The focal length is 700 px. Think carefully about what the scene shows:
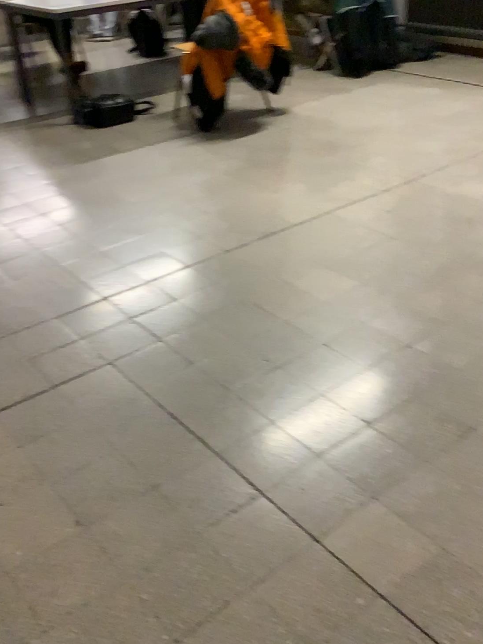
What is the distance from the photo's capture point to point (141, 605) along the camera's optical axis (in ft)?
4.96

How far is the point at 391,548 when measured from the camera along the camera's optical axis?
1607mm

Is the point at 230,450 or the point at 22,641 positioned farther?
the point at 230,450

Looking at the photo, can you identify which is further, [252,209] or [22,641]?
[252,209]

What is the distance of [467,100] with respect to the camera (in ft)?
16.1

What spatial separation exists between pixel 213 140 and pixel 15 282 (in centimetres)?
196

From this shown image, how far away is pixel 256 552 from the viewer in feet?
5.31

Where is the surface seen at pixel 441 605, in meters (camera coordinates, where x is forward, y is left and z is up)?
(1.47, -0.42, -0.60)

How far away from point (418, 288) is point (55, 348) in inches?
52.9

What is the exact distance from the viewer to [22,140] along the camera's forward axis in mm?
4605

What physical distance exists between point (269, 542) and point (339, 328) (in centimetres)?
97

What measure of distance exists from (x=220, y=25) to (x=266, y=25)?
0.29 metres

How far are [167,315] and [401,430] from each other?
1002 millimetres

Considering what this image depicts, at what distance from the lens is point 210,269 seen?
2.87m

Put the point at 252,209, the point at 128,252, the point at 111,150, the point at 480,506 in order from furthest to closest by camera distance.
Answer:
the point at 111,150, the point at 252,209, the point at 128,252, the point at 480,506

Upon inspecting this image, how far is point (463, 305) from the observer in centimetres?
252

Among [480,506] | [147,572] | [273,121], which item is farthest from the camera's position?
[273,121]

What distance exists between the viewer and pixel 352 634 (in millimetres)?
1425

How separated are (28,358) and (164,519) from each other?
3.00 feet

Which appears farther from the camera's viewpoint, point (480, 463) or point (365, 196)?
point (365, 196)

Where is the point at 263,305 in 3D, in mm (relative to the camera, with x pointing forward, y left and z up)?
(2601, -80, 62)

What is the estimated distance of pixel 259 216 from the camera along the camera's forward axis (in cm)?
332

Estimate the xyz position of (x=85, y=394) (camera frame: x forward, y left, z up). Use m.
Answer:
(2.18, 0.49, -0.22)
